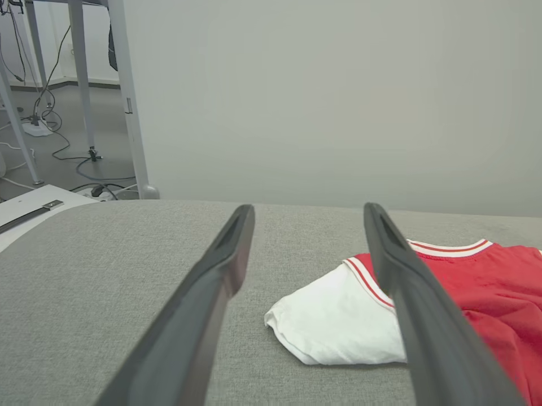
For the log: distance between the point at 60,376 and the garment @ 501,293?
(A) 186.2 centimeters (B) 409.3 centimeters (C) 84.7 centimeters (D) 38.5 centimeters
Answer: (D)
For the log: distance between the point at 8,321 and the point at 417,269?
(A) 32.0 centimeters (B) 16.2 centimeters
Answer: (A)
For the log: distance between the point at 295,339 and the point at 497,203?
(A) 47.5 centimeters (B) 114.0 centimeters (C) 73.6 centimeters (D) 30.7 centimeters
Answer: (C)
